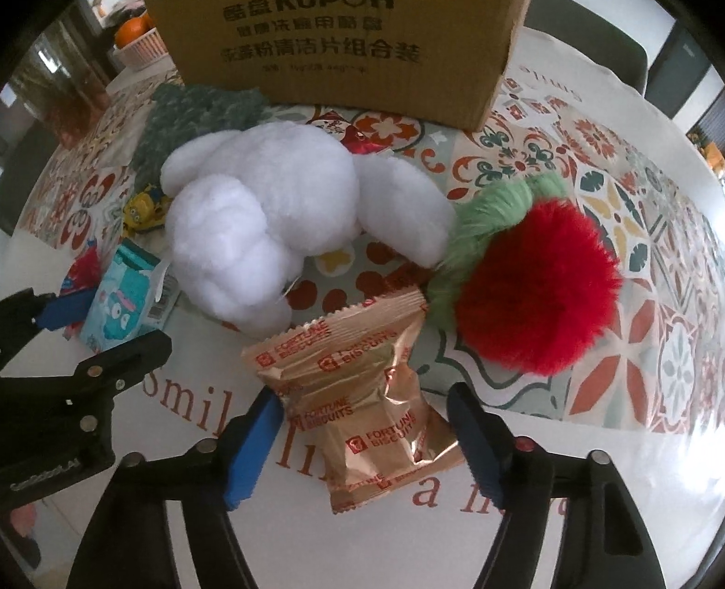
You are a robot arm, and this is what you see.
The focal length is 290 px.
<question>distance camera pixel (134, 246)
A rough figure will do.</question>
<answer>12 cm</answer>
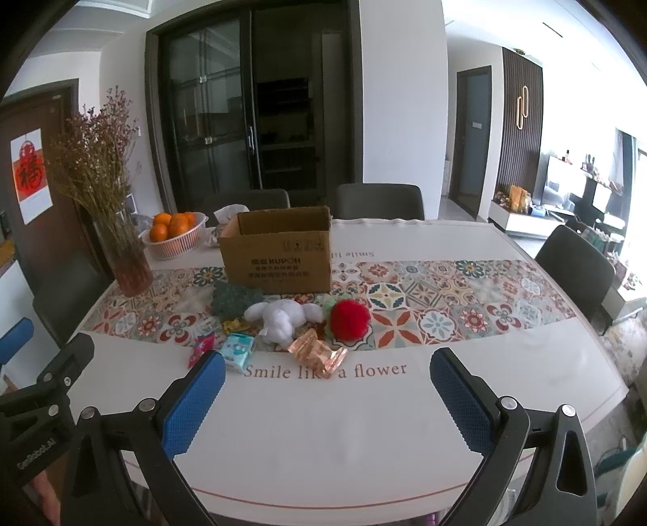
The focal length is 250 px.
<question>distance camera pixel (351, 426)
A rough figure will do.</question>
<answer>31 cm</answer>
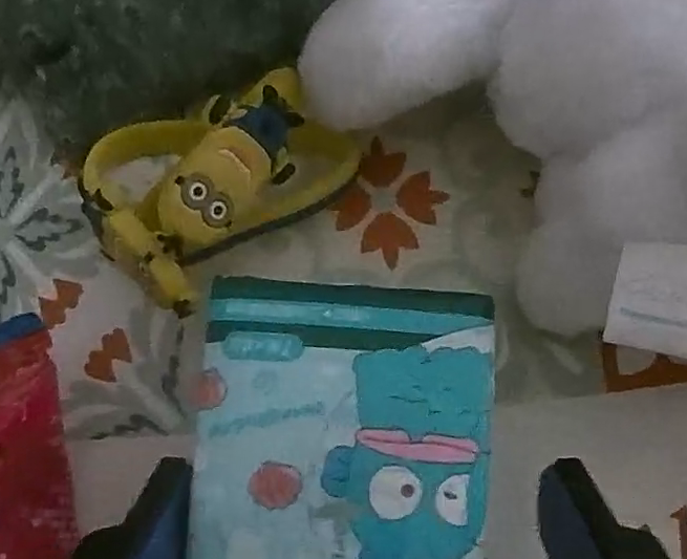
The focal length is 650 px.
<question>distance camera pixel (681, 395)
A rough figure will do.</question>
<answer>14 cm</answer>
